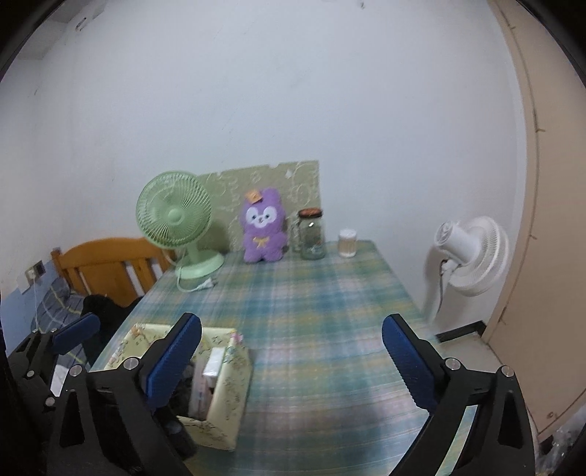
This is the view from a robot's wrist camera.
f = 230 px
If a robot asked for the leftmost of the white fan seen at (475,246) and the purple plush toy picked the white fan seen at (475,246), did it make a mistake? Yes
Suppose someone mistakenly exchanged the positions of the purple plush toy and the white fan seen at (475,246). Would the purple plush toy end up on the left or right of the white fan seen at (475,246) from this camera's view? Right
